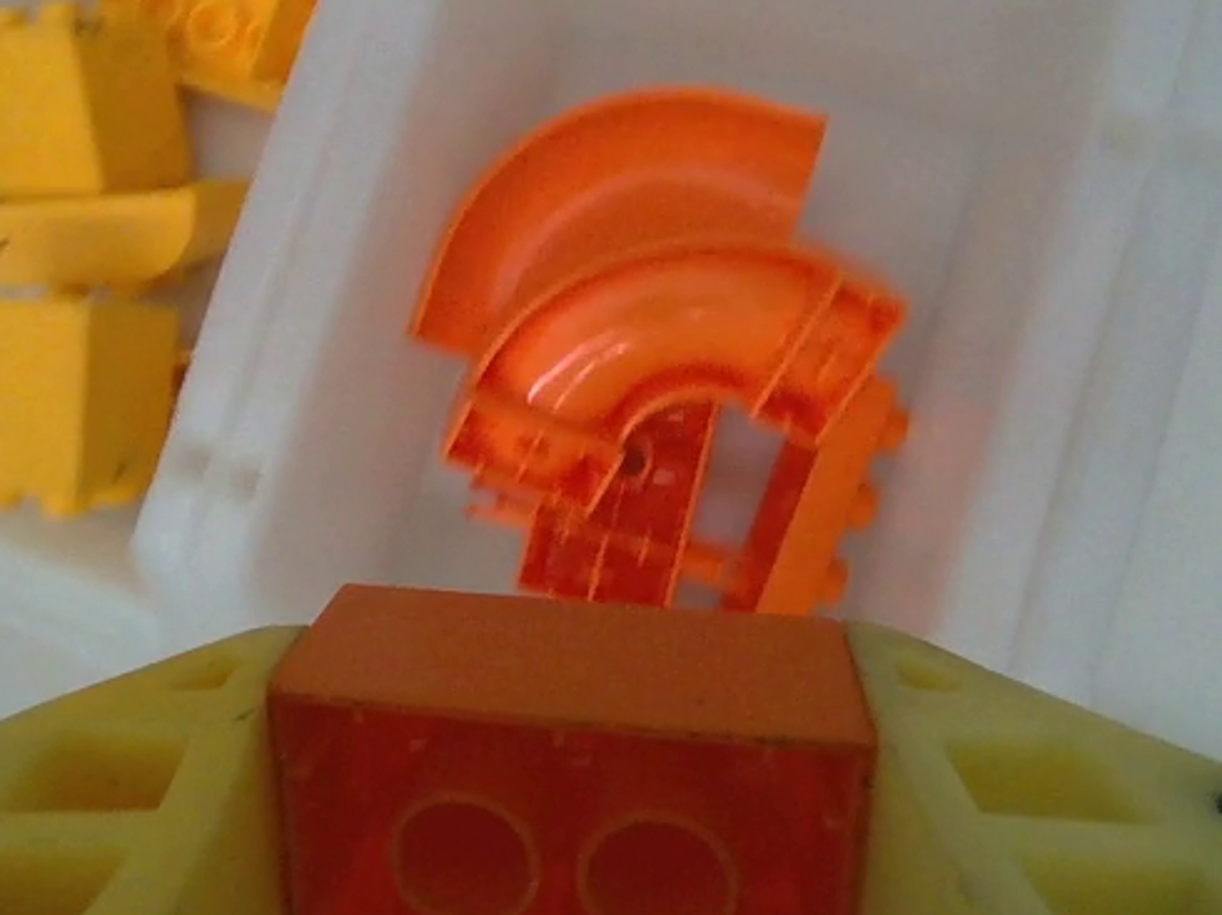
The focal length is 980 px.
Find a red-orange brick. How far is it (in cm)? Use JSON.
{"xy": [574, 764], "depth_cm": 7.0}
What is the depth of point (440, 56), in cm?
16.4
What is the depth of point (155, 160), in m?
0.225
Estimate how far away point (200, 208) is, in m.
0.210
